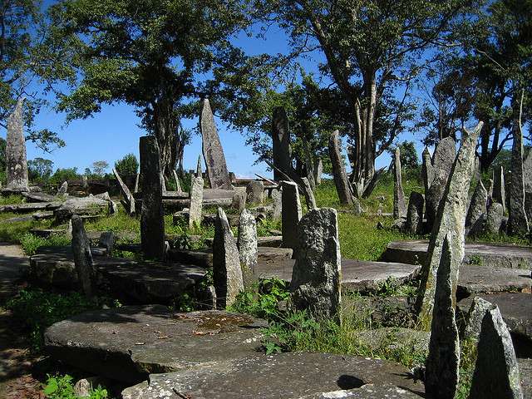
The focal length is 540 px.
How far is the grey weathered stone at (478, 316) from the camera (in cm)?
496.1
